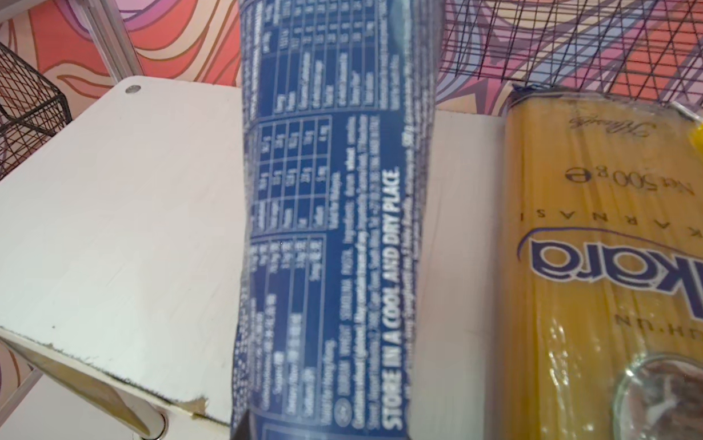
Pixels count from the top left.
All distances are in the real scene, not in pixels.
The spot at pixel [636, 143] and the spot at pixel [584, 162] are 28 mm apart.
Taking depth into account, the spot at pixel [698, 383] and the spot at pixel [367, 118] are 123 mm apart.
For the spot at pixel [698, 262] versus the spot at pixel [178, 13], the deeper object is the spot at pixel [178, 13].
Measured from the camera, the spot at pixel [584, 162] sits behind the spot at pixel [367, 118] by 113 mm.
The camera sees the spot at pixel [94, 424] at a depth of 461 mm.
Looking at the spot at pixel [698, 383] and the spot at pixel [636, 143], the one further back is the spot at pixel [636, 143].
